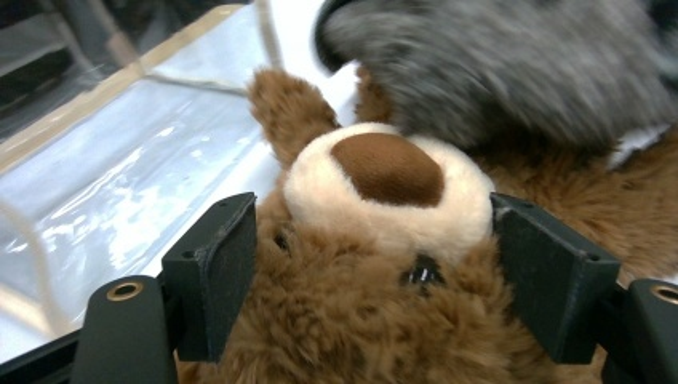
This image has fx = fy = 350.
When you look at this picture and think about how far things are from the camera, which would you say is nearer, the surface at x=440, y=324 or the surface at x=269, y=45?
The surface at x=440, y=324.
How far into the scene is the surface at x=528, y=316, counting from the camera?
82mm.
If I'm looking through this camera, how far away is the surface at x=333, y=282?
89mm.
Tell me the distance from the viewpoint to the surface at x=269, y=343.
87mm.
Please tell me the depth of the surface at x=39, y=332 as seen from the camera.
196mm.
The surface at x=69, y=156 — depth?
307mm.
